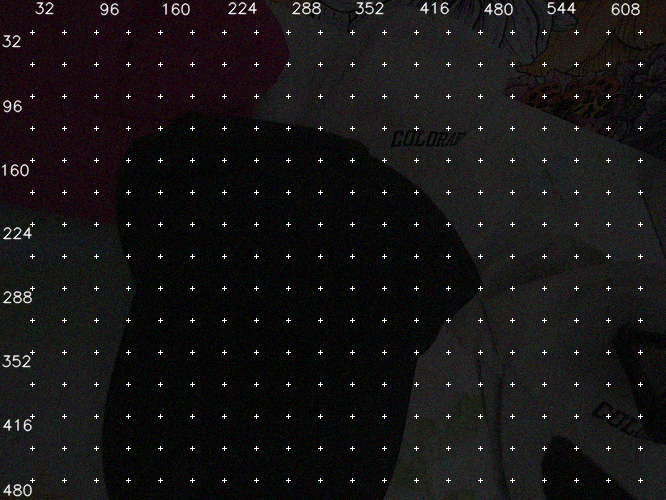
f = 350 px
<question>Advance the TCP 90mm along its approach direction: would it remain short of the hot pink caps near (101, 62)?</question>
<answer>yes</answer>
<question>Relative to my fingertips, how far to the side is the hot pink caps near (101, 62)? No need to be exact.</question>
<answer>left by 170mm</answer>
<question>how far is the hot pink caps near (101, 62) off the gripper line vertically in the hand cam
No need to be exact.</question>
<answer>up by 90mm</answer>
